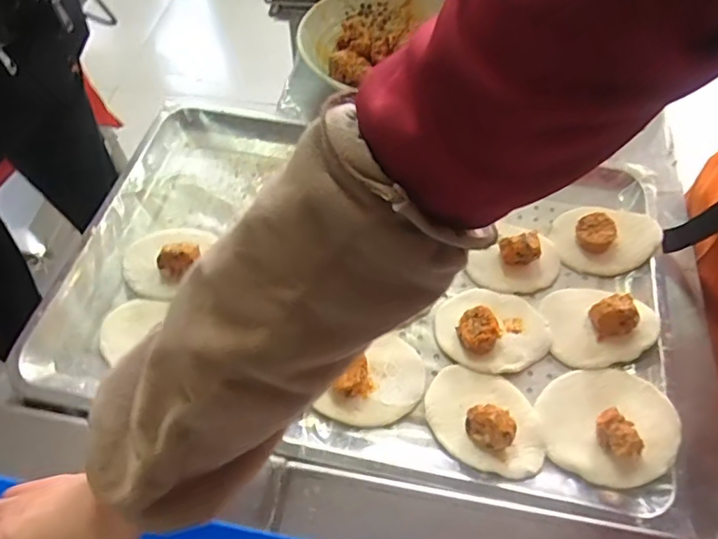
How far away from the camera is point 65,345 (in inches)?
20.06

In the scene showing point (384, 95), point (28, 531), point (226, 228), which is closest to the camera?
point (384, 95)

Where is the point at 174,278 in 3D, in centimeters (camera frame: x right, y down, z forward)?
(-18.4, 0.9, 54.4)

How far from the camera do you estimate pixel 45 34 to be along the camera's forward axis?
0.715m

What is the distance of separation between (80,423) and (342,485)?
216 mm

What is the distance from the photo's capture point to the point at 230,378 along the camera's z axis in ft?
0.902

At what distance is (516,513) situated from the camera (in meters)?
0.395

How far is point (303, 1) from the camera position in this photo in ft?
2.515

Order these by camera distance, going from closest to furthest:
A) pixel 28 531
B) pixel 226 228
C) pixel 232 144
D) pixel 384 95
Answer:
pixel 384 95, pixel 28 531, pixel 226 228, pixel 232 144

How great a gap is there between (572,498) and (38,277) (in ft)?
4.178

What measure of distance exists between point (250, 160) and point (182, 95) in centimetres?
140.9

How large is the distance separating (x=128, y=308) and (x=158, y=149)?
215 millimetres

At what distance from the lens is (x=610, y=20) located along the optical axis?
0.197 metres

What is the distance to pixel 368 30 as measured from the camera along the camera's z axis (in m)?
0.723

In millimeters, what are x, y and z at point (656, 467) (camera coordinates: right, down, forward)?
(237, 158, 433)

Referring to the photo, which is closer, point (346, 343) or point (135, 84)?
point (346, 343)

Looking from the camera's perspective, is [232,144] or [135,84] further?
[135,84]

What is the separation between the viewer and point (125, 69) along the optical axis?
168.6cm

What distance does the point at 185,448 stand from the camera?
0.953 ft

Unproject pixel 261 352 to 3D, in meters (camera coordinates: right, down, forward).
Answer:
(-0.049, 0.041, 0.271)

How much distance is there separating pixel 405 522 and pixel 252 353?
0.671ft

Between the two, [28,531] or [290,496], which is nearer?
[28,531]

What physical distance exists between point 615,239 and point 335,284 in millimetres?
396
